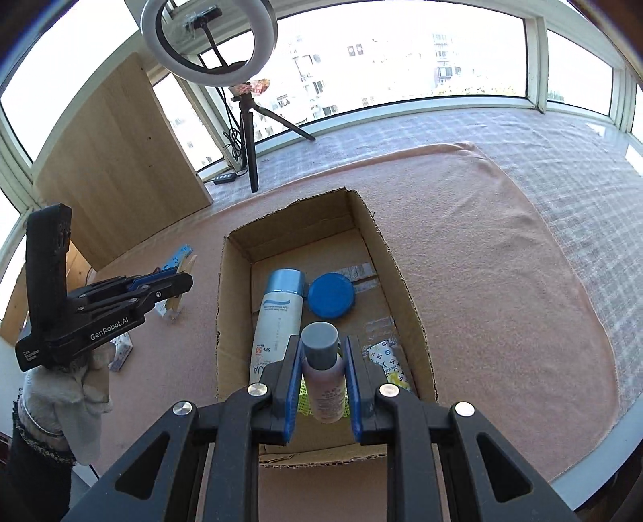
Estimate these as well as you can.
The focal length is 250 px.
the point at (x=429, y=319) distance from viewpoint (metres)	0.23
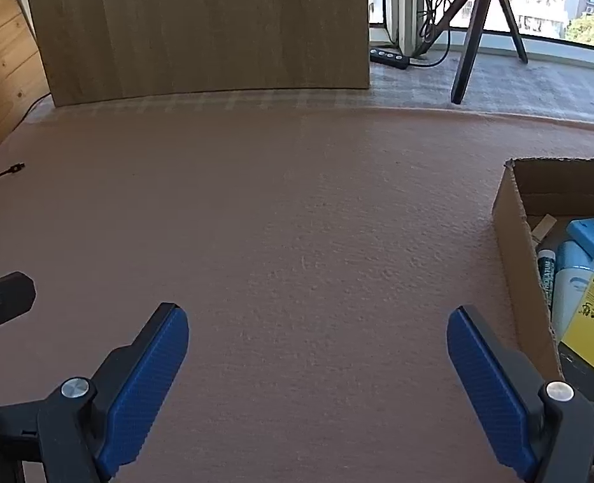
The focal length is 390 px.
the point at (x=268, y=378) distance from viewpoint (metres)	0.27
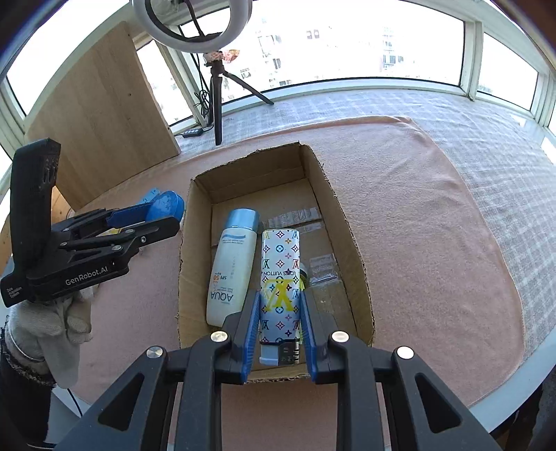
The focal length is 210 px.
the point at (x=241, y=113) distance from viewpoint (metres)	0.49
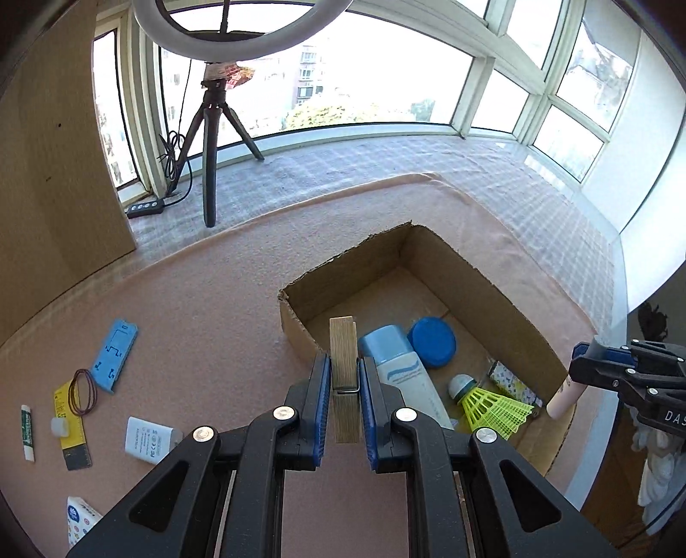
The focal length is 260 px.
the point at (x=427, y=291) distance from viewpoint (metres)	0.29
